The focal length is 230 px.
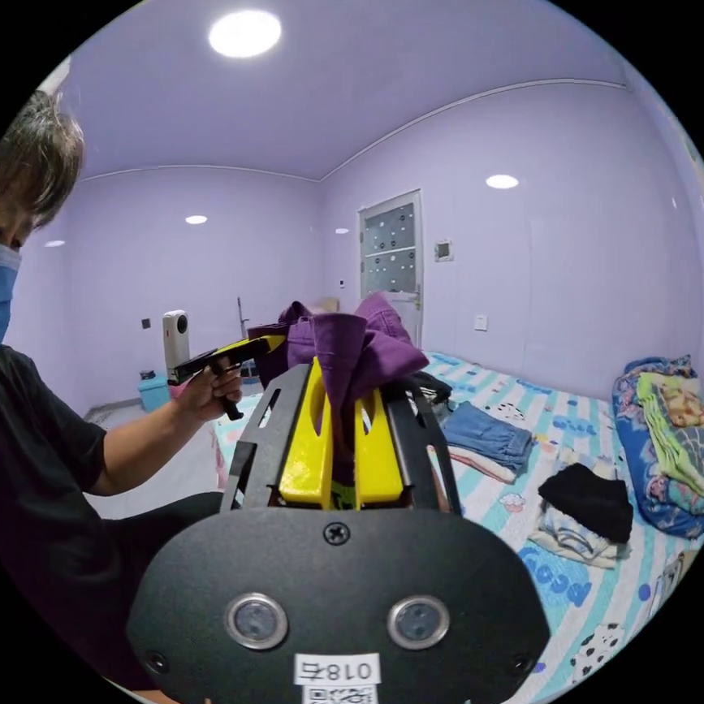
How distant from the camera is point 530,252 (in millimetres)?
1211

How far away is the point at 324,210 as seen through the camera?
296.9cm

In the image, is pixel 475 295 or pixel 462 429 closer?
pixel 462 429

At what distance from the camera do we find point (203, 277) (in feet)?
7.401

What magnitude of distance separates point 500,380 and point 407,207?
1746 millimetres

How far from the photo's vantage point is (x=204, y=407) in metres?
0.318

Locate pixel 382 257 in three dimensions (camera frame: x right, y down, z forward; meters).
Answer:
(0.331, -0.999, 2.314)

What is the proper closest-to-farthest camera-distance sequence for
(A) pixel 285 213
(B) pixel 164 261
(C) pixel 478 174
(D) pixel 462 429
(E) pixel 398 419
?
(E) pixel 398 419 < (D) pixel 462 429 < (C) pixel 478 174 < (B) pixel 164 261 < (A) pixel 285 213

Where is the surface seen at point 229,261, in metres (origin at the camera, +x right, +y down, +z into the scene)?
(-1.472, -1.103, 2.418)

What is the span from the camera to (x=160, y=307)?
2.000 meters

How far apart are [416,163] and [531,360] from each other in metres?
1.987

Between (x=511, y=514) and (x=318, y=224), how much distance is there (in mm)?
3624

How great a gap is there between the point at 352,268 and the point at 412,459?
2.848m

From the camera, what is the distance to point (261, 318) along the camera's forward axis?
9.067ft

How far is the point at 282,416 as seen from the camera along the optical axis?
81 mm

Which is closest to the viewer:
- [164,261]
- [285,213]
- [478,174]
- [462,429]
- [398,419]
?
[398,419]

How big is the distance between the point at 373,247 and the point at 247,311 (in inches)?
66.43

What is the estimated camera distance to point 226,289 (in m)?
2.447

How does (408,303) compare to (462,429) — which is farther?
(408,303)

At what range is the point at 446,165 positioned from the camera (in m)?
1.508

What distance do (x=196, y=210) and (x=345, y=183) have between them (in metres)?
1.893

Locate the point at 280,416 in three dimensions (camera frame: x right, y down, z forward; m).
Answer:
(-0.027, 0.024, 0.081)

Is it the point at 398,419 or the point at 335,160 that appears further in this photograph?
the point at 335,160
